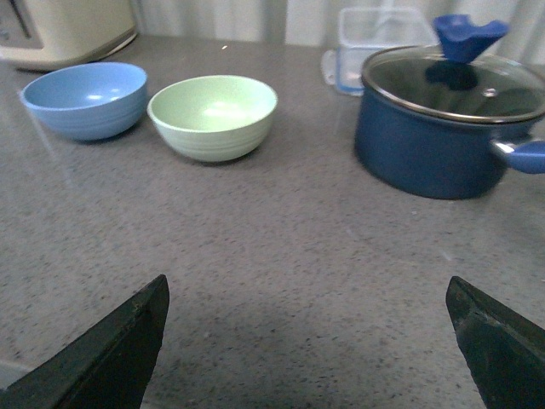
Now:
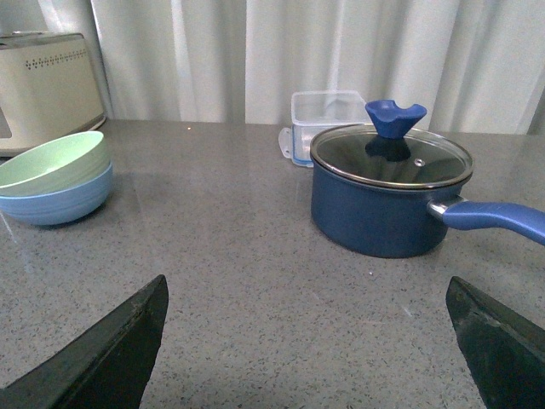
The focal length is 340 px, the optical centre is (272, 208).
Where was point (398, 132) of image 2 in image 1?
[465, 56]
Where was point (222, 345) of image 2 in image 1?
[257, 272]
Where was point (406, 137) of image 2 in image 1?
[473, 63]
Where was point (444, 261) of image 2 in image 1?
[497, 206]
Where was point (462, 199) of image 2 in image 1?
[534, 138]
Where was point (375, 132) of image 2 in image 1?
[436, 56]
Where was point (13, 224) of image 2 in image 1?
[51, 138]
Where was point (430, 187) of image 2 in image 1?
[497, 121]
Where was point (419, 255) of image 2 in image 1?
[469, 197]
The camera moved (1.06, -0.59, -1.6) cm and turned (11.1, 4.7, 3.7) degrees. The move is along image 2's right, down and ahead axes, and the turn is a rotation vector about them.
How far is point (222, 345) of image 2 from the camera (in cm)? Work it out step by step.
Match in image 1: (257, 272)
Lens distortion: small
Without the rotation = (257, 272) rotated by (-11.1, -4.7, -3.7) degrees = (234, 346)
Parallax in x = 234 - 222 = 12 px
Pixels from centre = 234 - 272 = -38 px
Depth = (focal length * move right - pixels from centre * move ahead) / parallax = (340 * 1.06 - (-38) * (-1.6)) / 12 = (360.4 - 60.8) / 12 = 299.6 / 12 = 25.0 cm
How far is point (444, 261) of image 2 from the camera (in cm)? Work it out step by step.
Match in image 1: (497, 206)
Lens distortion: small
Without the rotation = (497, 206) rotated by (-11.1, -4.7, -3.7) degrees = (463, 258)
Parallax in x = 463 - 444 = 19 px
Pixels from centre = 463 - 272 = 191 px
Depth = (focal length * move right - pixels from centre * move ahead) / parallax = (340 * 1.06 - 191 * (-1.6)) / 19 = (360.4 - (-305.6)) / 19 = 666 / 19 = 35.1 cm
